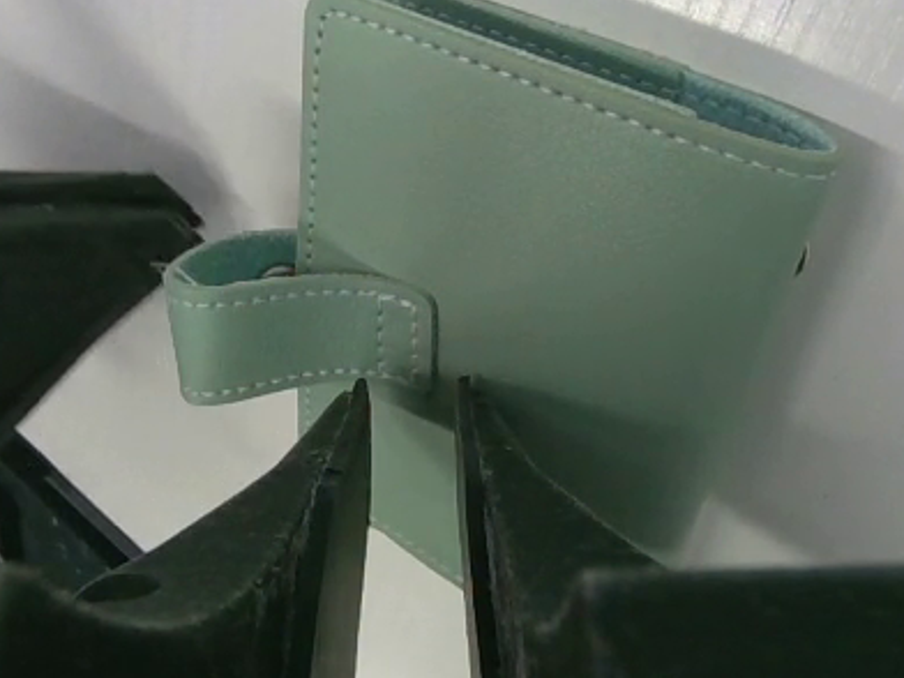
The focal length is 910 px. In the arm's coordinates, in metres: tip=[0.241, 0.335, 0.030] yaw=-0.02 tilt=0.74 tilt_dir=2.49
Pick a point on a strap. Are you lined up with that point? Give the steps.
Strap: pixel (252, 333)
Spot straight below the gripper: (428, 400)
Error right in the picture ≈ -0.021 m
Error up in the picture ≈ 0.014 m
Picture right, in the arm's axes = (cos(yaw), sin(yaw)) = (cos(-0.02), sin(-0.02)) = (1.000, -0.020)
Picture up, in the arm's axes = (-sin(yaw), cos(yaw)) = (0.020, 1.000)
Move = error right * picture right + error up * picture up = -0.021 * (1.000, -0.020) + 0.014 * (0.020, 1.000) = (-0.021, 0.014) m
Goal = tip + move = (0.241, 0.335) + (-0.021, 0.014) = (0.220, 0.349) m
Distance to move = sqrt((-0.021)^2 + 0.014^2) = 0.025 m
Lined up (within 0.02 m)? 0.025 >= 0.02, so no
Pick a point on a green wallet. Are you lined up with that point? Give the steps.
Green wallet: pixel (554, 215)
Spot straight below the gripper: (428, 400)
Error right in the picture ≈ 0.023 m
Error up in the picture ≈ 0.038 m
Picture right, in the arm's axes = (cos(yaw), sin(yaw)) = (cos(-0.02), sin(-0.02)) = (1.000, -0.020)
Picture up, in the arm's axes = (-sin(yaw), cos(yaw)) = (0.020, 1.000)
Move = error right * picture right + error up * picture up = 0.023 * (1.000, -0.020) + 0.038 * (0.020, 1.000) = (0.024, 0.038) m
Goal = tip + move = (0.241, 0.335) + (0.024, 0.038) = (0.265, 0.373) m
Distance to move = sqrt(0.024^2 + 0.038^2) = 0.045 m
Lined up (within 0.02 m)? 0.045 >= 0.02, so no
